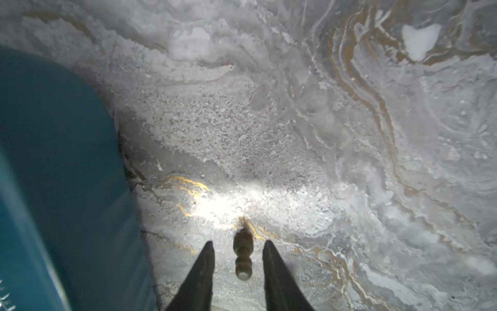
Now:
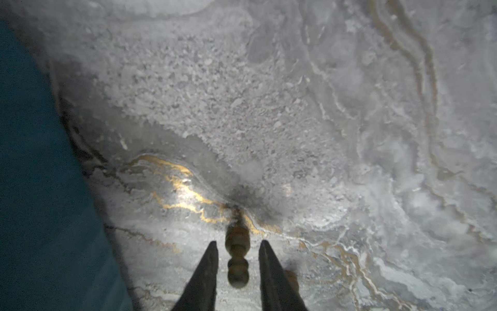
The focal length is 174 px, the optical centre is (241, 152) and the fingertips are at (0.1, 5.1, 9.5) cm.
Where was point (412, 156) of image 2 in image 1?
[380, 176]
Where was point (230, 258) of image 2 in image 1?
[237, 257]
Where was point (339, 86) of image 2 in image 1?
[317, 125]
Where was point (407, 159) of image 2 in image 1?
[377, 179]
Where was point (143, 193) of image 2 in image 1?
[170, 204]
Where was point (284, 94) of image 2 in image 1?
[277, 131]
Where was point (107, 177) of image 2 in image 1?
[145, 191]
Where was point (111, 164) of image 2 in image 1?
[149, 182]
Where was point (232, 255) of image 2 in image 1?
[238, 255]
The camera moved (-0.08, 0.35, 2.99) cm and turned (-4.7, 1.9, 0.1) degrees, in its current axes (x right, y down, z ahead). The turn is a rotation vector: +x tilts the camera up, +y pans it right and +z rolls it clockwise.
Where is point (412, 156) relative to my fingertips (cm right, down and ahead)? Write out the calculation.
Same point in image 1: (380, 176)
Lens distortion: small
With the camera's turn undone = (380, 176) rotated by (4.7, -1.9, -0.1) degrees = (370, 161)
Shift in x = 370 - 412 = -42 px
Pixels from centre = 370 - 241 = 129 px
Depth = (focal length * move right - pixels from centre * move ahead) / shift = (174 * (-0.08) - 129 * 2.99) / (-42) = (-13.92 - 385.71) / (-42) = -399.63 / (-42) = 9.5 cm
Right of the camera = (x - centre x) * depth / focal length = (412 - 241) * 9.5 / 174 = 9.3 cm
Down from the camera = (y - centre y) * depth / focal length = (156 - 152) * 9.5 / 174 = 0.2 cm
Offset = (right, down, depth) - fingertips = (9.3, 0.2, 9.5) - (0.1, 5.1, 9.5) = (9.2, -4.9, 0.0) cm
Between the fingers? no
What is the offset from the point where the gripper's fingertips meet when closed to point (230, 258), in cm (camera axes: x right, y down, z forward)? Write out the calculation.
Same point in image 1: (237, 257)
Lens distortion: small, but non-square pixels can throw off triangulation
Depth by eye ~ 9.0 cm
Right of the camera ~ -0.5 cm
Down from the camera ~ 5.2 cm
Offset = (right, down, depth) - fingertips = (-0.5, 5.2, 9.0) - (0.1, 5.1, 9.5) = (-0.6, 0.1, -0.5) cm
Between the fingers? yes
